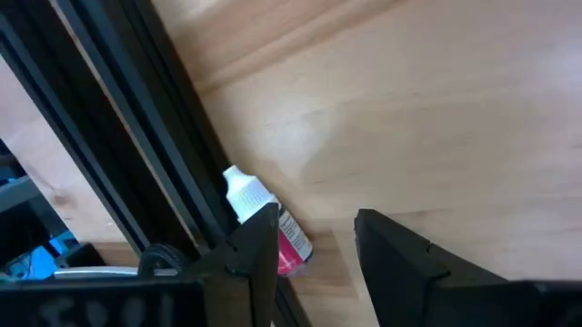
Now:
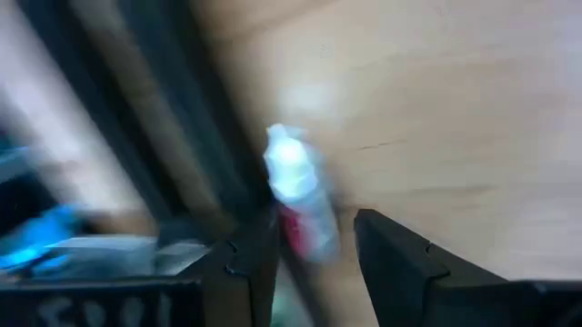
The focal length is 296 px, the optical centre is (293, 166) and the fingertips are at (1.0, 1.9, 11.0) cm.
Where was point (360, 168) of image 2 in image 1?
[318, 200]
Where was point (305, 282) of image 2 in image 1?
[283, 298]
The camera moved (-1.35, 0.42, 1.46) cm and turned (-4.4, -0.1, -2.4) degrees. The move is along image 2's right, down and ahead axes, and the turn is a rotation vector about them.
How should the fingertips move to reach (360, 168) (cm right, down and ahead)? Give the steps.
Match in image 1: (318, 200)
Lens distortion: small
With the camera's turn undone = (318, 200) rotated by (4.4, 0.1, 2.4) degrees = (317, 178)
Shift in x = 317 - 360 = -43 px
Pixels from centre = 317 - 293 = 24 px
Depth = (focal length * move right - pixels from centre * move ahead) / shift = (296 * (-1.35) - 24 * 1.46) / (-43) = (-399.6 - 35.04) / (-43) = -434.64 / (-43) = 10.1 cm
Right of the camera = (x - centre x) * depth / focal length = (360 - 293) * 10.1 / 296 = 2.3 cm
Down from the camera = (y - centre y) * depth / focal length = (168 - 166) * 10.1 / 296 = 0.1 cm
From the fingertips = (right, down, depth) - fingertips = (2.3, 0.1, 10.1) - (1.0, 1.9, 11.0) = (1.3, -1.8, -0.9) cm
Would the fingertips close on that exact spot? no
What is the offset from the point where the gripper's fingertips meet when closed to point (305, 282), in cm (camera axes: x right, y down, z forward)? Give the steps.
Match in image 1: (283, 298)
Lens distortion: small
With the camera's turn undone = (283, 298) rotated by (4.4, 0.1, 2.4) degrees = (279, 271)
Shift in x = 279 - 305 = -26 px
Pixels from centre = 279 - 293 = -14 px
Depth = (focal length * move right - pixels from centre * move ahead) / shift = (296 * (-1.35) - (-14) * 1.46) / (-26) = (-399.6 - (-20.44)) / (-26) = -379.16 / (-26) = 14.6 cm
Right of the camera = (x - centre x) * depth / focal length = (305 - 293) * 14.6 / 296 = 0.6 cm
Down from the camera = (y - centre y) * depth / focal length = (282 - 166) * 14.6 / 296 = 5.7 cm
From the fingertips = (right, down, depth) - fingertips = (0.6, 5.7, 14.6) - (1.0, 1.9, 11.0) = (-0.4, 3.8, 3.6) cm
Would the fingertips close on that exact spot? no
